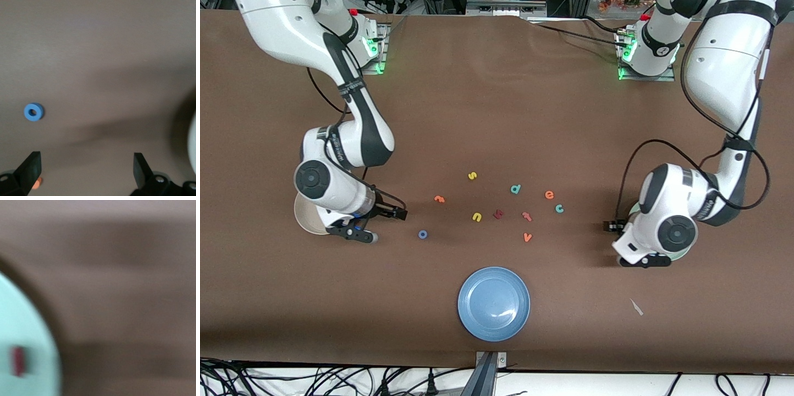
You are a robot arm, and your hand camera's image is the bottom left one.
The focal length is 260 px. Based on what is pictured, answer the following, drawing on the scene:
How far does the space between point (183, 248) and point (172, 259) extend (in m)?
0.010

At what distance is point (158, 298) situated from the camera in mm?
190

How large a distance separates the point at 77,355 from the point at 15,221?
0.369 feet

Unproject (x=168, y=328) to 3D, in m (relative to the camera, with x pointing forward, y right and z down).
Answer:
(0.196, 0.055, 0.023)

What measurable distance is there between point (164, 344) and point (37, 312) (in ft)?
0.343

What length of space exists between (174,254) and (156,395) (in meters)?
0.122

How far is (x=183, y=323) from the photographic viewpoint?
194 millimetres

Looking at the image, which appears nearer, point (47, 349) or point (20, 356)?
point (47, 349)

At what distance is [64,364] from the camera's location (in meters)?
0.215

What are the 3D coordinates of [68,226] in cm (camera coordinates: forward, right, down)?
(17.9, -2.0, -4.9)

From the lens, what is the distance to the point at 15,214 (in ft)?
0.588

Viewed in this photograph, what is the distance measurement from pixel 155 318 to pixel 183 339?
0.095 ft

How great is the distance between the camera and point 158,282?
18.6cm

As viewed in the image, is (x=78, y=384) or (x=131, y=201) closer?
(x=131, y=201)

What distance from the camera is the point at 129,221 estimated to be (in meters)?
0.175

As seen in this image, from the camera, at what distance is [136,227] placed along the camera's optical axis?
17.5cm

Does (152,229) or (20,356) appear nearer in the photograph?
(152,229)

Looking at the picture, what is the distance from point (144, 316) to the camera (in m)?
0.195

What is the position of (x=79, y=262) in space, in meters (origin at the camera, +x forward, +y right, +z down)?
(0.186, -0.013, -0.026)

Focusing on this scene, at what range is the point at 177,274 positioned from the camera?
0.183m

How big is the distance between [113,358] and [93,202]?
0.395 feet

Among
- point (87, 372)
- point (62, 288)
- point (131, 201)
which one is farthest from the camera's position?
point (87, 372)

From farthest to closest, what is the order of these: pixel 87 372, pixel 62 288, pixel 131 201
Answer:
pixel 87 372 > pixel 62 288 > pixel 131 201
